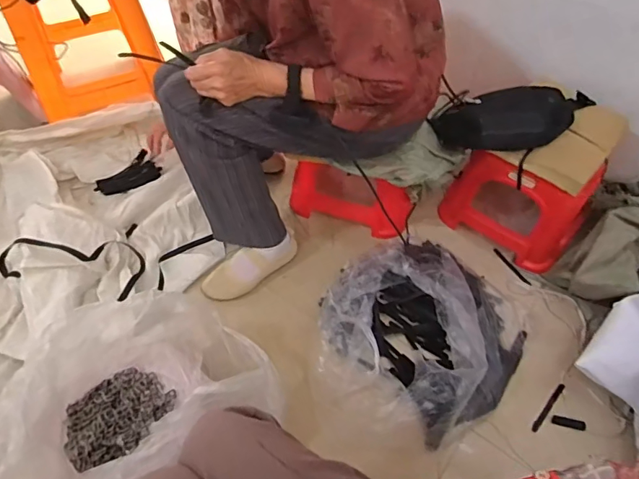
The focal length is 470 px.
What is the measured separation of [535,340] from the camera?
106.6 centimetres

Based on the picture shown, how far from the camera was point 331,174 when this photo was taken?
1.183 metres

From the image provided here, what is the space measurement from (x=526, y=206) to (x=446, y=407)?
67.0 cm

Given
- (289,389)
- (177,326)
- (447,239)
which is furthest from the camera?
(447,239)

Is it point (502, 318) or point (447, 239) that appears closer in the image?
point (502, 318)

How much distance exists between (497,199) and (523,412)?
0.604 m

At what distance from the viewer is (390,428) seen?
34.45 inches

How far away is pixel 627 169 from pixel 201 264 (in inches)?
45.14

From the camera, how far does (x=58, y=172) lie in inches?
49.39

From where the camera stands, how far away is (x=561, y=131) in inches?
40.52

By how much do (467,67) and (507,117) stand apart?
321mm

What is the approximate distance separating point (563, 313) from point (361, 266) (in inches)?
20.30

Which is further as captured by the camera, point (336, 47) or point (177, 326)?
point (177, 326)

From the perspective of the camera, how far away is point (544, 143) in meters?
1.016

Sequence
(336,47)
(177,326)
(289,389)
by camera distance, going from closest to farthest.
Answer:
(336,47) → (177,326) → (289,389)

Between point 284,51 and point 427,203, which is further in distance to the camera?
point 427,203

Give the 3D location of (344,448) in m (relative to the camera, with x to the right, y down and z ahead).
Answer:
(0.051, 0.421, 0.940)

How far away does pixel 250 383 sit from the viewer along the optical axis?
780mm

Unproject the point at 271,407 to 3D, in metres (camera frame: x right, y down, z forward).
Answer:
(-0.084, 0.297, 0.821)

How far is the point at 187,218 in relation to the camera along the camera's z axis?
3.868ft

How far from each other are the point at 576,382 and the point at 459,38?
897 millimetres

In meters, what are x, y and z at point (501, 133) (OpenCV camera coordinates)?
(0.398, -0.233, 1.020)

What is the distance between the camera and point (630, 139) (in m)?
1.217
